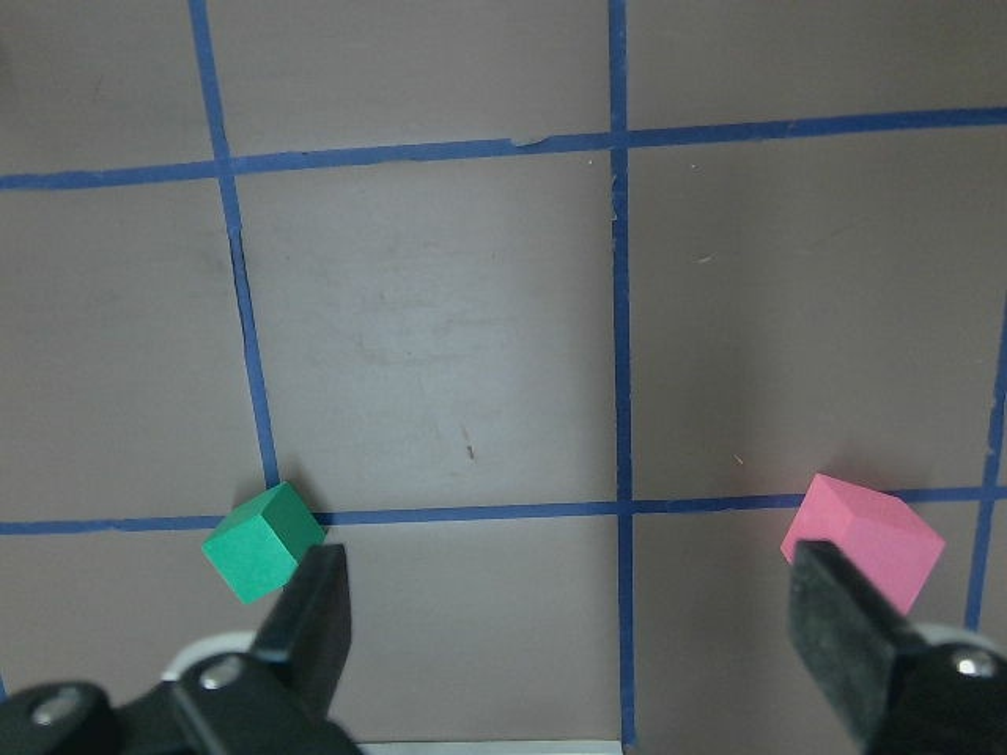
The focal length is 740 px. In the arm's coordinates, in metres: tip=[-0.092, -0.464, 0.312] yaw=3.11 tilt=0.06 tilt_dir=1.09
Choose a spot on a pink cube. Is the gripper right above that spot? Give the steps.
Pink cube: pixel (883, 535)
Where the gripper would land: (558, 308)
Gap right in the image ≈ 0.189 m
Gap up in the image ≈ -0.125 m
Image right, in the arm's axes = (cos(yaw), sin(yaw)) = (cos(3.11), sin(3.11)) = (-1.000, 0.032)
Image up, in the arm's axes = (-sin(yaw), cos(yaw)) = (-0.032, -1.000)
Move = gap right × image right + gap up × image up = 0.189 × (-1.000, 0.032) + (-0.125) × (-0.032, -1.000) = (-0.185, 0.131) m
Goal = tip + move = (-0.092, -0.464) + (-0.185, 0.131) = (-0.277, -0.333) m
Distance to move = √((-0.185)² + 0.131²) = 0.227 m
Lined up (within 0.02 m)? 0.227 ≥ 0.02, so no
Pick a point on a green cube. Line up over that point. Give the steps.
Green cube: pixel (257, 549)
Where the gripper would land: (558, 308)
Gap right in the image ≈ -0.187 m
Gap up in the image ≈ -0.141 m
Image right, in the arm's axes = (cos(yaw), sin(yaw)) = (cos(3.11), sin(3.11)) = (-1.000, 0.032)
Image up, in the arm's axes = (-sin(yaw), cos(yaw)) = (-0.032, -1.000)
Move = gap right × image right + gap up × image up = -0.187 × (-1.000, 0.032) + (-0.141) × (-0.032, -1.000) = (0.192, 0.135) m
Goal = tip + move = (-0.092, -0.464) + (0.192, 0.135) = (0.100, -0.329) m
Distance to move = √(0.192² + 0.135²) = 0.235 m
Lined up before the move (within 0.02 m)? 0.235 ≥ 0.02, so no
